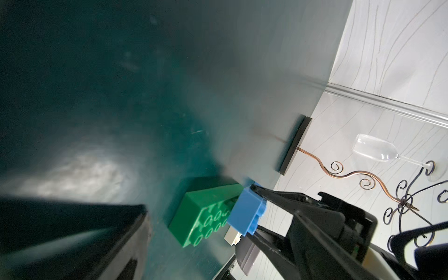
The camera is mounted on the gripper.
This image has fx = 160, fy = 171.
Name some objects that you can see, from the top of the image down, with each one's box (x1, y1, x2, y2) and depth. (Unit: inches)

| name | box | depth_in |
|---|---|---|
| clear wine glass | [352, 134, 432, 170] | 19.2 |
| green toy brick | [169, 184, 243, 247] | 4.5 |

